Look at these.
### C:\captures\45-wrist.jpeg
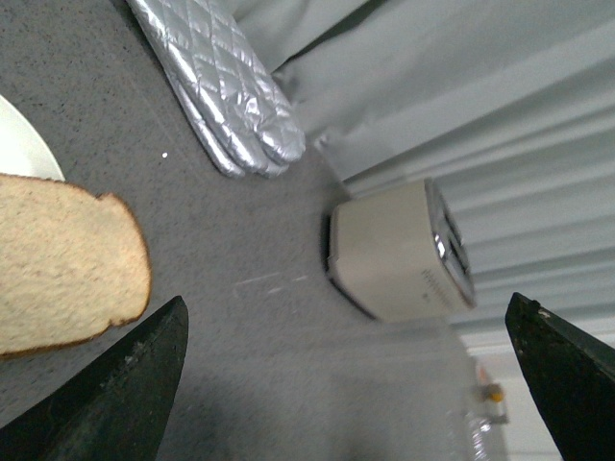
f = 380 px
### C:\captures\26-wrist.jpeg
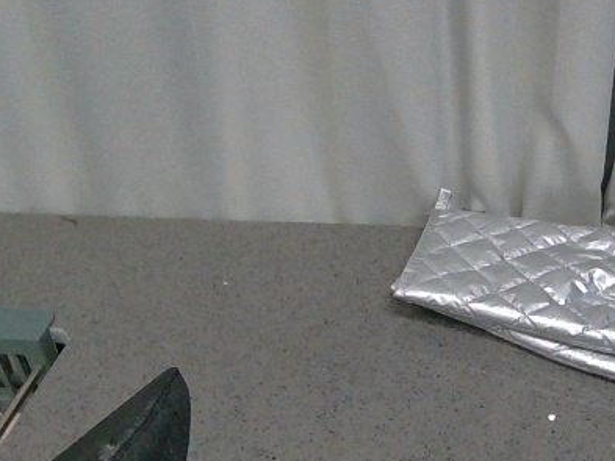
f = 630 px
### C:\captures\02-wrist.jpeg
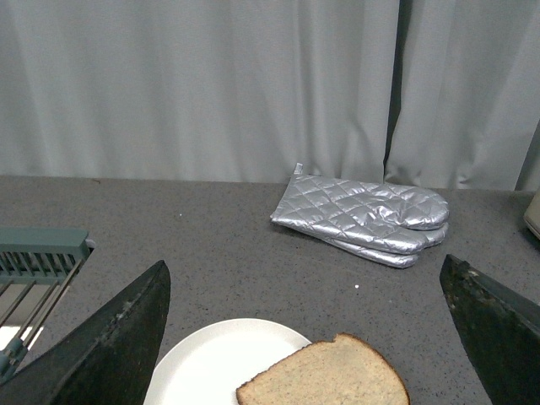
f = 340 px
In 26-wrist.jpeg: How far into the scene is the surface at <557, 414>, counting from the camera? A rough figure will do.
42 centimeters
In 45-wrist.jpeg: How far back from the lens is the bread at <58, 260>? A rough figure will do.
23 centimeters
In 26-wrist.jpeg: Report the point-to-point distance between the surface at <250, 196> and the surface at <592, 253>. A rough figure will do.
34 centimeters
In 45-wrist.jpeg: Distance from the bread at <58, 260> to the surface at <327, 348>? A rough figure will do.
39 centimeters
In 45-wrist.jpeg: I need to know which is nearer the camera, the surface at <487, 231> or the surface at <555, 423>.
the surface at <555, 423>
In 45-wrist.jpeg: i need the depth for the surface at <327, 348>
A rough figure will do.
54 centimeters
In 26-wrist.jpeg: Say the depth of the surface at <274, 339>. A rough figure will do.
50 centimeters
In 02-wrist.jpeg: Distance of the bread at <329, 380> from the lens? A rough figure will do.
31 centimeters
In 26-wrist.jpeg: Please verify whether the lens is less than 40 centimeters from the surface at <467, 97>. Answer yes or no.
no
